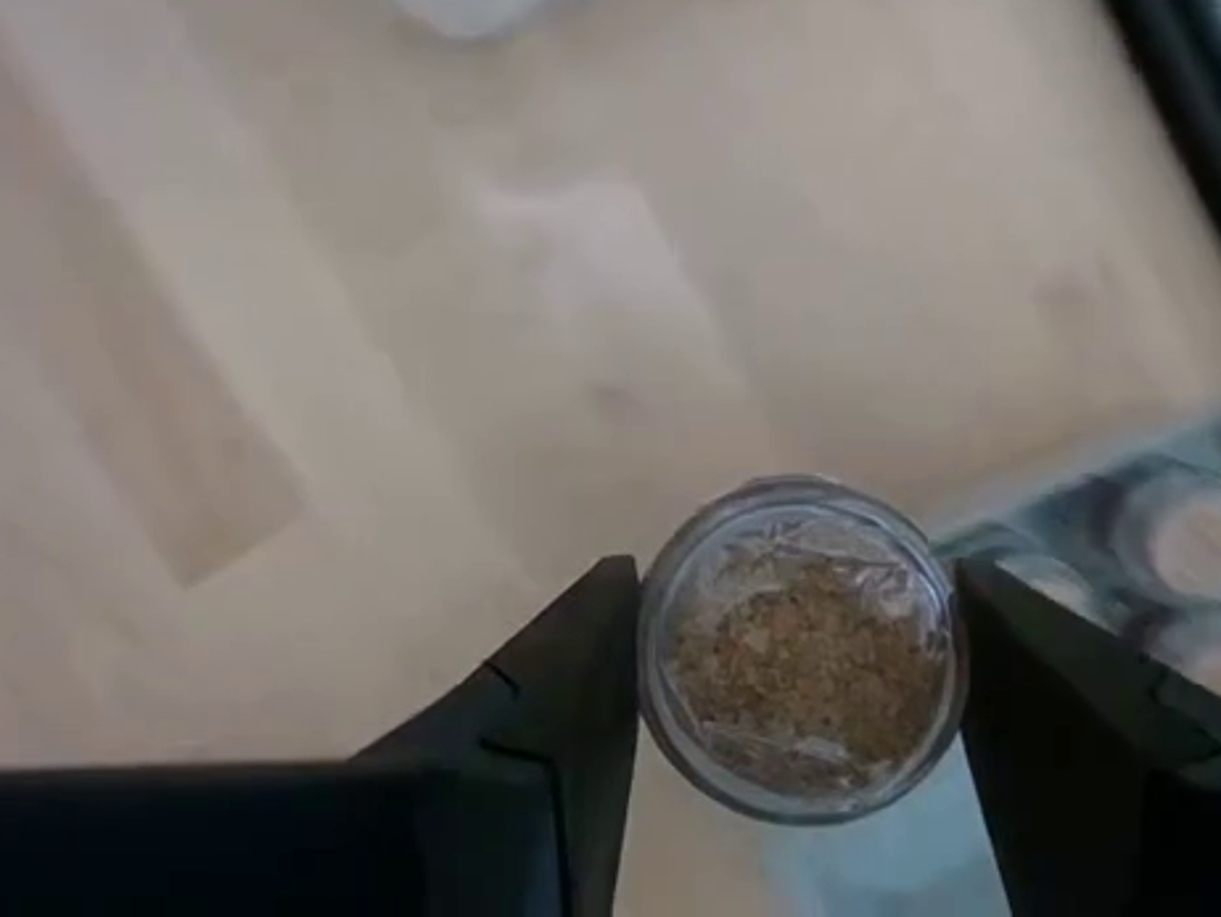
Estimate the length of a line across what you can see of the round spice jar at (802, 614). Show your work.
Real size ≈ 3.7 cm
Opposite edges: (802, 476), (802, 823)
Size in pixels = 823 - 476 = 347 px
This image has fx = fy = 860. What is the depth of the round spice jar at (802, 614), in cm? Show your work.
Distance from the camera = focal length · real size / size in pixels = 860 · 3.7 / 347 = 9.2 cm
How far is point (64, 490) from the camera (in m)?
0.26
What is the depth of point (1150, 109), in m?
0.28
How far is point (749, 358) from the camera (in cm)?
27.7
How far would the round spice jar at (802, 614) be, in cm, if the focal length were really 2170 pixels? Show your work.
Distance from the camera = focal length · real size / size in pixels = 2170 · 3.7 / 347 = 23.1 cm
